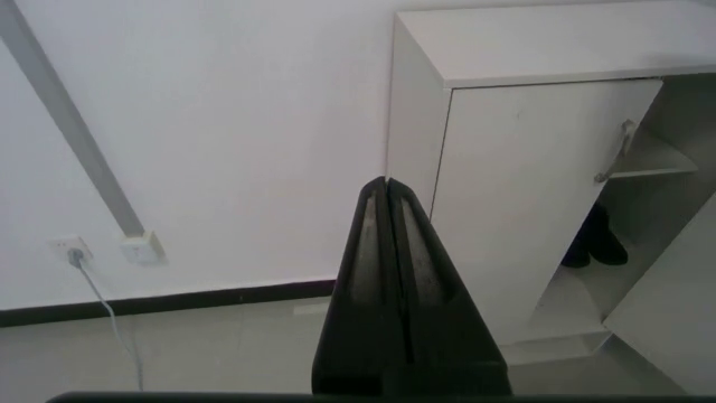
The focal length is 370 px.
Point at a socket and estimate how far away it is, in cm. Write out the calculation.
Position in the image: (60, 245)
Opposite edges: (53, 249), (86, 246)
Size in pixels = sqrt((86 - 53)^2 + (249 - 246)^2) = 33 px
True size: about 5.9 cm
Distance from the camera = focal length * true size / size in pixels = 370 * 5.9 / 33 = 66.2 cm
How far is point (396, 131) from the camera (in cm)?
51.9
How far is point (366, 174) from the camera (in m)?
0.647
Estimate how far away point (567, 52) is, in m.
0.340
